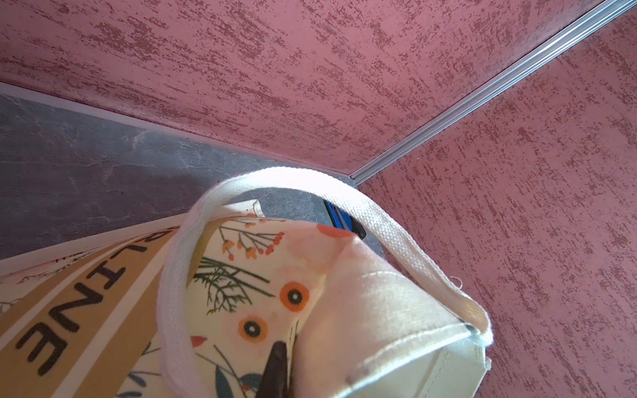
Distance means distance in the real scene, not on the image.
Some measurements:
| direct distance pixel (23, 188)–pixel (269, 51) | 34 cm. |
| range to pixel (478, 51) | 63 cm. |
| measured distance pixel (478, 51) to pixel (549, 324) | 62 cm. |
